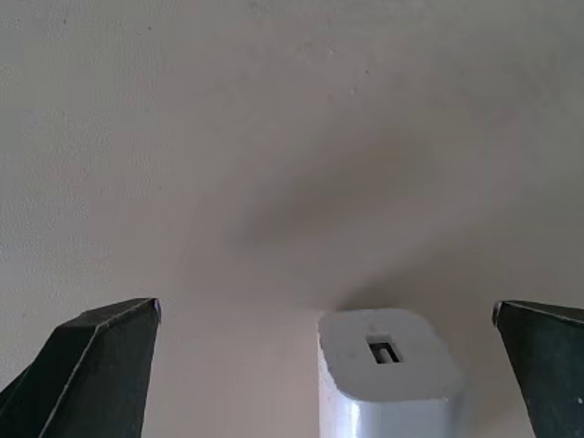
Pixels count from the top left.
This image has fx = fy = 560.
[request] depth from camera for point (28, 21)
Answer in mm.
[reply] Estimated at 109 millimetres.
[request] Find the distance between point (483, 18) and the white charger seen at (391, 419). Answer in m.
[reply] I'd say 0.080 metres.
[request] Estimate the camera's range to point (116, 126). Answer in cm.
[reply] I'd say 11.4 centimetres.
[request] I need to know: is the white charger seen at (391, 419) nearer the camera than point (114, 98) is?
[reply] yep
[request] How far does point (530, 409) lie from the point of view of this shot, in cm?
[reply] Roughly 9.1 centimetres from the viewpoint.
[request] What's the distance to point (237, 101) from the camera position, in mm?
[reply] The depth is 114 millimetres.
